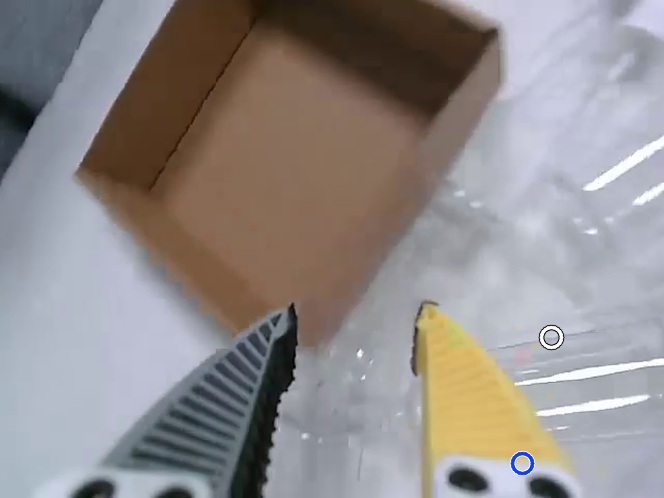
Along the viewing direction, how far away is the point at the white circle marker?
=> 188 millimetres, roughly.
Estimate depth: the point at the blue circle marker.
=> Its depth is about 76 millimetres.
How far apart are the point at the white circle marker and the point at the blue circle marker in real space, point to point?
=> Approximately 126 millimetres.
